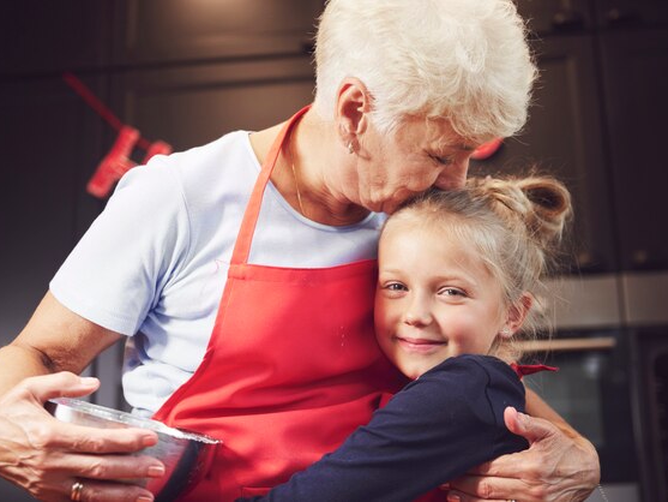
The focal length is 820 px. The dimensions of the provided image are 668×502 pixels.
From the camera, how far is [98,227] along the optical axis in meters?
1.02

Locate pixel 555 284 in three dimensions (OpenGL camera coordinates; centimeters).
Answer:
(55, -8, -203)

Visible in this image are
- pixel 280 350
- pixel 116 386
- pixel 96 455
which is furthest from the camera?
pixel 116 386

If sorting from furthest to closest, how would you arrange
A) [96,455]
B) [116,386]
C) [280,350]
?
[116,386]
[280,350]
[96,455]

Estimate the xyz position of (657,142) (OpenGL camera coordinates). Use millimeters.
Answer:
(886, 297, -2255)

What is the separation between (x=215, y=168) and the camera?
1.09 metres

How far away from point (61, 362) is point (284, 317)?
0.28 metres

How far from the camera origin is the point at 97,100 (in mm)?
2405

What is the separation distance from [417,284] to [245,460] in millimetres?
317

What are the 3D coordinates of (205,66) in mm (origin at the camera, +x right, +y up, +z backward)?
(-378, 542, -2405)

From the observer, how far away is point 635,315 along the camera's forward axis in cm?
211

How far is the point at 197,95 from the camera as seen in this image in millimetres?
2387

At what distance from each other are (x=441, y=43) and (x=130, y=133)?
1517 millimetres

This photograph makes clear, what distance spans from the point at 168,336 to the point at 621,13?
1.78m

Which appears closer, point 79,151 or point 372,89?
point 372,89

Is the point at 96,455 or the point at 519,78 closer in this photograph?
the point at 96,455

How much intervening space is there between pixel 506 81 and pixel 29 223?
1722 mm

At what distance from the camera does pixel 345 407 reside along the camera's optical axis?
42.3 inches

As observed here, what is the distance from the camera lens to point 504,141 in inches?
89.8

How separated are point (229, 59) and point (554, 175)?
990 millimetres

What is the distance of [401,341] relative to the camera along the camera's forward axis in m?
1.09

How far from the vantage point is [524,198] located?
123cm
